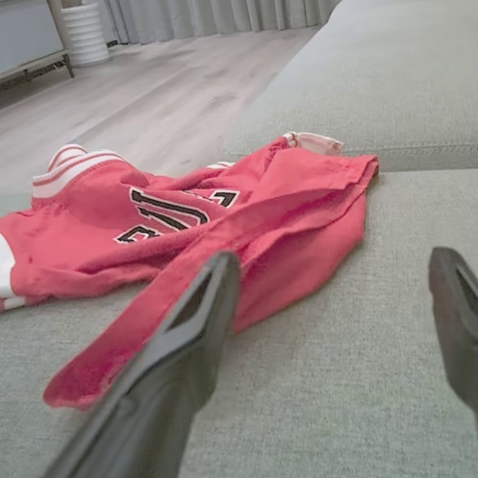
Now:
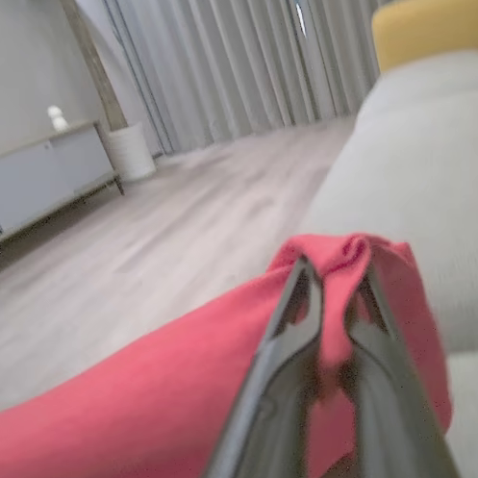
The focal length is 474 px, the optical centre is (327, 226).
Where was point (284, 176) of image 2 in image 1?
[247, 76]
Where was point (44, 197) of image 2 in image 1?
out of view
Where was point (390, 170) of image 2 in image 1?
[360, 47]
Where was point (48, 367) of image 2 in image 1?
out of view
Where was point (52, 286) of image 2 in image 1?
out of view
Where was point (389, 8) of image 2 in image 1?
out of view
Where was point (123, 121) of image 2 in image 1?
out of view
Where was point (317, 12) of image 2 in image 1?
out of view
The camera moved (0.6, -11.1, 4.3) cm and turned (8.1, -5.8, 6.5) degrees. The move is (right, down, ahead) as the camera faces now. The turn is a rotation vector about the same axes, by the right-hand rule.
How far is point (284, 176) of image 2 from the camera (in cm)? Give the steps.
Match in image 1: (247, 76)
Lens distortion: small
Without the rotation = (247, 76) rotated by (-8.1, 5.8, -6.5) degrees = (285, 155)
Shift in y = 155 - 176 = -21 px
Pixels from centre = 155 - 226 = -71 px
Depth = (focal length × move down - pixels from centre × move ahead) / shift = (474 × (-11.1) - (-71) × 4.3) / (-21) = (-5261.4 - (-305.3)) / (-21) = -4956.1 / (-21) = 236.0 cm
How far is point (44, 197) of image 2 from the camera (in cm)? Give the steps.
Match in image 1: out of view, so can't triangulate
Depth by eye ≈ 239.0 cm
